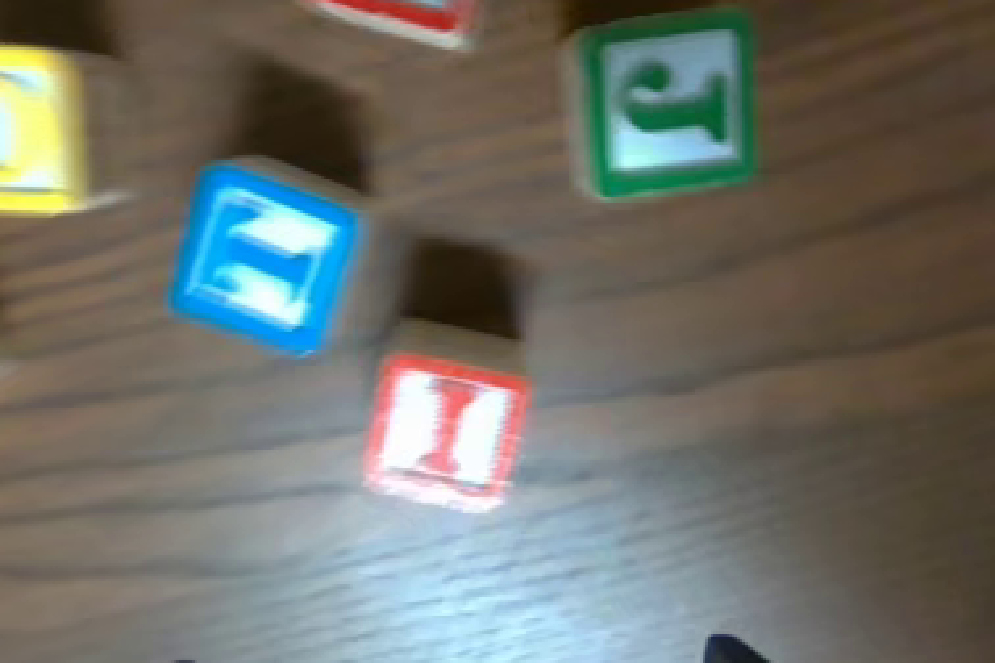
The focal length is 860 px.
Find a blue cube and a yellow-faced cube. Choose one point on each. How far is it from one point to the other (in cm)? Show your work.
Blue cube: at (275, 235), depth ≈ 16.3 cm
Yellow-faced cube: at (6, 111), depth ≈ 15.7 cm
Offset in the image plane ≈ 5.4 cm
Depth offset = 16.3 - 15.7 = 0.6 cm
Distance = √(offset in the image plane² + depth offset²) = √(5.4² + 0.6²) = 5.4 cm
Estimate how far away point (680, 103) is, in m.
0.152
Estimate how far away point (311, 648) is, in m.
0.229
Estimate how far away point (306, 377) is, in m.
0.204
